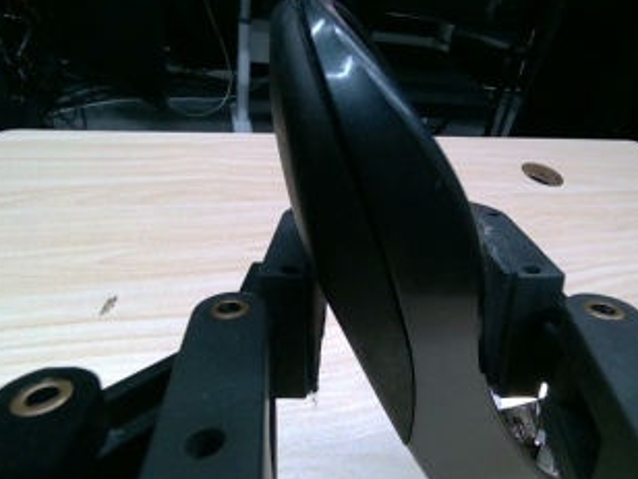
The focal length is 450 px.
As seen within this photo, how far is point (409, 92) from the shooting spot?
121.8cm

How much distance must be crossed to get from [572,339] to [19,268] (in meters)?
0.332

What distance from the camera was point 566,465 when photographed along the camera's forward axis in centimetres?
6.6

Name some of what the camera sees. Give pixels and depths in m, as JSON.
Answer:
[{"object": "curved black plastic stapler cover", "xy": [378, 231], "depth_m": 0.070}, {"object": "pale wood-grain table", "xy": [77, 231], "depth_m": 0.338}]

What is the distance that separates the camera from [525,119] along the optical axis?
132.5 centimetres

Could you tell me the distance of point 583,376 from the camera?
0.063 m

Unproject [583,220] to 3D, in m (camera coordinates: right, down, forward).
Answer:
(0.271, -0.019, 0.437)

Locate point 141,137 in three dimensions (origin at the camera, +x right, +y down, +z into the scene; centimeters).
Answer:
(-16.6, -9.6, 44.2)

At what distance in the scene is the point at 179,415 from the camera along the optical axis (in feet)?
0.181

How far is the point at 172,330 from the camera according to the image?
28.2cm

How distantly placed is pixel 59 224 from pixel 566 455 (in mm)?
357

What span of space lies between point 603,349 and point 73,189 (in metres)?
0.392

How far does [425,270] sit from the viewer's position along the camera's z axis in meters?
0.071

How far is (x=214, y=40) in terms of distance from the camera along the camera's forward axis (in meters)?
1.853

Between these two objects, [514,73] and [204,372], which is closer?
[204,372]

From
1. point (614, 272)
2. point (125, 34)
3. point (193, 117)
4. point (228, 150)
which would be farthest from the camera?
point (193, 117)

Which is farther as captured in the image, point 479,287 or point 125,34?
point 125,34

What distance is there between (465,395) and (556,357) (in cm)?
1.8
